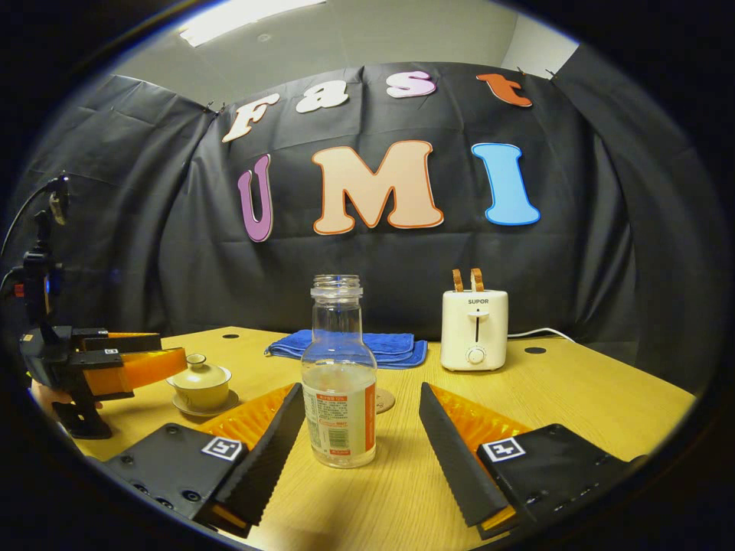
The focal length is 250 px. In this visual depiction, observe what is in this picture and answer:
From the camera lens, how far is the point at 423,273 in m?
0.62

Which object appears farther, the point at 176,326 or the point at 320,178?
the point at 176,326

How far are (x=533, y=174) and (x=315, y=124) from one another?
771 mm

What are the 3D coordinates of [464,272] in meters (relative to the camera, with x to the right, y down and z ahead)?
(0.247, -0.011, 0.588)

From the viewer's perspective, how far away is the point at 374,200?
2.132 feet

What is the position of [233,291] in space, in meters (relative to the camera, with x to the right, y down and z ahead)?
(-0.502, 0.064, 0.819)

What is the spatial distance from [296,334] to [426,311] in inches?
14.09

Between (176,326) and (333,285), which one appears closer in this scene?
(333,285)

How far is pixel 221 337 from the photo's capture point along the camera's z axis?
66.2 cm

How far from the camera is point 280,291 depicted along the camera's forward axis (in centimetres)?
75.7

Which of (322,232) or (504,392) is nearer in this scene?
(504,392)

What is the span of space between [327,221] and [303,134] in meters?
0.45

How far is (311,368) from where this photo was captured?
15.8 centimetres

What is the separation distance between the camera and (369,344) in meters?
0.53

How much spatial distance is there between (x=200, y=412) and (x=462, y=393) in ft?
1.19

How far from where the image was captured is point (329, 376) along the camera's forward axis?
15.2cm

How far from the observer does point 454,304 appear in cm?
40.1

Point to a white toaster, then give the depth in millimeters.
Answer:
(475, 329), 376 millimeters

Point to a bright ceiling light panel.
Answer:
[243,15]

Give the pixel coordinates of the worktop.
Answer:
(588, 398)
